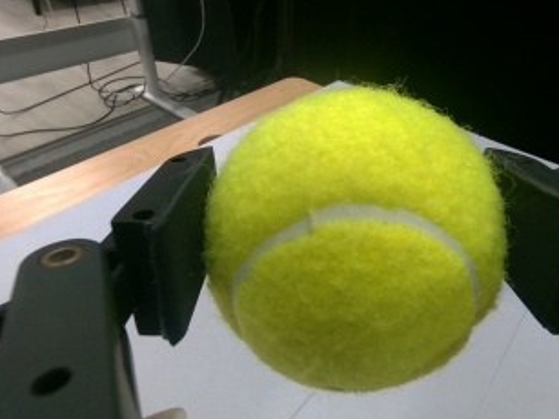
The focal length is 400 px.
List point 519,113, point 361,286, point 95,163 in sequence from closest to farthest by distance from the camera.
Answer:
point 361,286
point 95,163
point 519,113

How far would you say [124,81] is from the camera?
89.74 inches

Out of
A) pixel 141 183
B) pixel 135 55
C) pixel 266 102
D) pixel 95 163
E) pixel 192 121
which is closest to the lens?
pixel 141 183

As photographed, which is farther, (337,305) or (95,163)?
(95,163)

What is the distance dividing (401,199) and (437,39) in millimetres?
1250

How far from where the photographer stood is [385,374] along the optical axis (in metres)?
0.080

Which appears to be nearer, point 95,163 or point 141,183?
point 141,183

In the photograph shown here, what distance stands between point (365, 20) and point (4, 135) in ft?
5.175

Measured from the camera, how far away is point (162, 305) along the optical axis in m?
0.084

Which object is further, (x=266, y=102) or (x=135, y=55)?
(x=135, y=55)

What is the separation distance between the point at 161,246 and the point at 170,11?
2106 mm

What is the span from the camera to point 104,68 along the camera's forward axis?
94.68 inches

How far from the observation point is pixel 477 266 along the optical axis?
7.6 cm

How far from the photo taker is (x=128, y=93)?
84.64 inches

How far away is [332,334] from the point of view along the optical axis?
76 millimetres

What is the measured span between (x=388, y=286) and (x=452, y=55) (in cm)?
123.0

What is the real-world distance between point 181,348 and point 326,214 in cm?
25.0

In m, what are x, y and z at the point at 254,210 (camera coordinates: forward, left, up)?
(0.081, 0.005, 0.000)

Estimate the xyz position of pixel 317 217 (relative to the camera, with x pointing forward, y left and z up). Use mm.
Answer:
(73, -7, -2)

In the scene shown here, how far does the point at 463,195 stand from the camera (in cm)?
7.6

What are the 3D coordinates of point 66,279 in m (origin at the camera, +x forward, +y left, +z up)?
(0.071, 0.036, -0.012)

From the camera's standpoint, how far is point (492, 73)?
1009mm
